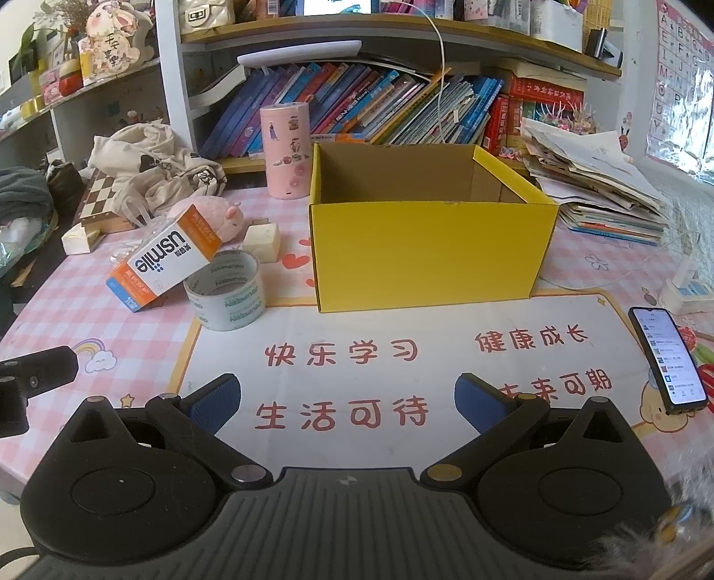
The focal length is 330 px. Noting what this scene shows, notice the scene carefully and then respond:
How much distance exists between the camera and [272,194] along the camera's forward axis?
0.563 metres

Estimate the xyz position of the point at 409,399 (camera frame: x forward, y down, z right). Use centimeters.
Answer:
(25.9, 8.3, 5.2)

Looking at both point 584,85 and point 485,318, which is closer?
point 485,318

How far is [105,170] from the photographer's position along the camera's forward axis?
1.492ft

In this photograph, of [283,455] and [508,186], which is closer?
[283,455]

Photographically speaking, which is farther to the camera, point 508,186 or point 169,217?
point 169,217

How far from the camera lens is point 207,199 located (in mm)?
413

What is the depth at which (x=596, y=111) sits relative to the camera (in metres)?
0.527

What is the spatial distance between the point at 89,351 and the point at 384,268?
341 millimetres

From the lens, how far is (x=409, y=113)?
0.604 m

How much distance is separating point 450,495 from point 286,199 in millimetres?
564

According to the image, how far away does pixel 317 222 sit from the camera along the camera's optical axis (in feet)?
0.891

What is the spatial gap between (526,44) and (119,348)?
0.830 metres

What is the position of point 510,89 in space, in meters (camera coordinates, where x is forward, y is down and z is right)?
(0.561, -0.455, 0.362)

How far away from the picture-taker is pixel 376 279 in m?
0.315

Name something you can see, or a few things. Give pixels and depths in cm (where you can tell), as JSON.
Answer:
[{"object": "tape roll", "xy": [226, 290]}, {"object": "open yellow cardboard box", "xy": [429, 254], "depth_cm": 29.9}, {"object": "usmile carton", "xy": [165, 261], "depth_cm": 29.6}]

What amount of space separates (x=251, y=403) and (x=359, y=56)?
63.9 centimetres

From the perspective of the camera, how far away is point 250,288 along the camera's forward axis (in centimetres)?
31.3
